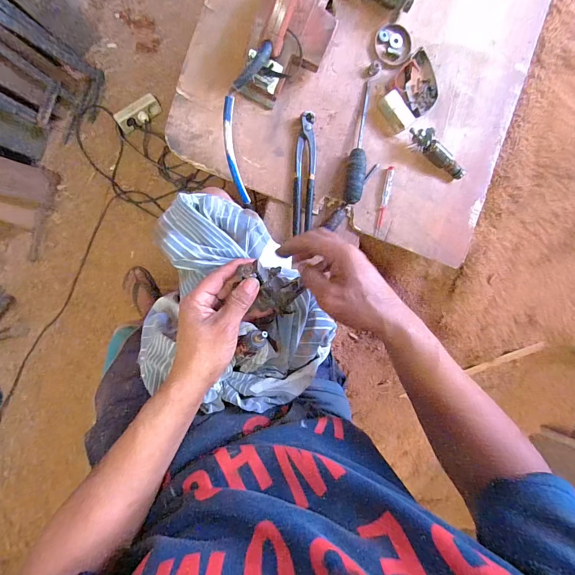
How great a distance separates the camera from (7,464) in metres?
1.211

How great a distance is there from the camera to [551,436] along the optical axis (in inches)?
34.47

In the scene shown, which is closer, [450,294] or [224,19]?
[224,19]

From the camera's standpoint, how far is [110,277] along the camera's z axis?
120.7 cm

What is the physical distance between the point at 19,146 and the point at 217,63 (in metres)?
0.933

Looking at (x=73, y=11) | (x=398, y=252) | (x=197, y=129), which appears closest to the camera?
(x=197, y=129)

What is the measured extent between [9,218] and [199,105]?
1023 millimetres

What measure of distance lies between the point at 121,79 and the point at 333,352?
1281mm

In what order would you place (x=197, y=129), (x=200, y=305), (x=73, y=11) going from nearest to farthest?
(x=200, y=305), (x=197, y=129), (x=73, y=11)

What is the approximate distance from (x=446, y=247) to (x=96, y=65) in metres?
1.357

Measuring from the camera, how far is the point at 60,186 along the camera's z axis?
1166 mm

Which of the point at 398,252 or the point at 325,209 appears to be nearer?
the point at 325,209

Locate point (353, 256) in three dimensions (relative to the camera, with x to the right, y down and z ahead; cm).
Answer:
(6.9, -3.2, 33.6)

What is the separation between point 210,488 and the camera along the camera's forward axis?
12.07 inches

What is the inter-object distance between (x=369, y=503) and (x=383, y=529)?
1.9cm

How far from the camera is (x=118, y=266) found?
1.203 m

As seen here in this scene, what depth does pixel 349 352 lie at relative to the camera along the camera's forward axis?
0.772 meters

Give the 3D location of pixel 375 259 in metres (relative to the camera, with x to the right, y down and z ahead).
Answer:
(0.208, -0.066, 0.766)

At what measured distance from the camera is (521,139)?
0.697 meters

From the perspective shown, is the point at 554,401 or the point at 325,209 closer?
the point at 325,209

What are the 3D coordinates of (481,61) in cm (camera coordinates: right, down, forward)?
(40.1, -46.8, 66.6)

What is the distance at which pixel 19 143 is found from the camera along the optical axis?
3.526ft

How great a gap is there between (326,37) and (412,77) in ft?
0.643
